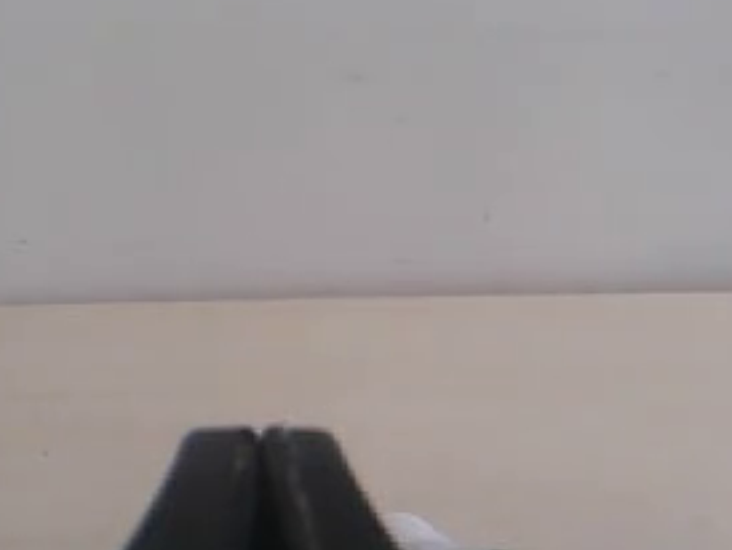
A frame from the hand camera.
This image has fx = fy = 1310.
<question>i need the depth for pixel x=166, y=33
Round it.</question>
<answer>About 0.65 m.</answer>
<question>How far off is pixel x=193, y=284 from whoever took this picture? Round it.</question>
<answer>About 0.72 m.</answer>
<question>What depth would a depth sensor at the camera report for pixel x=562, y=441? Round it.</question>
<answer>About 0.60 m.</answer>
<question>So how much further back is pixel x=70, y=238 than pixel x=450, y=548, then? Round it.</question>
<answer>About 0.28 m.</answer>
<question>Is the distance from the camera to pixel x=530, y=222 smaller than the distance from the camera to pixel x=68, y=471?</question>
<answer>No.</answer>
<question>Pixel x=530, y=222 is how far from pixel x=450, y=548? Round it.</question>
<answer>About 0.35 m.</answer>
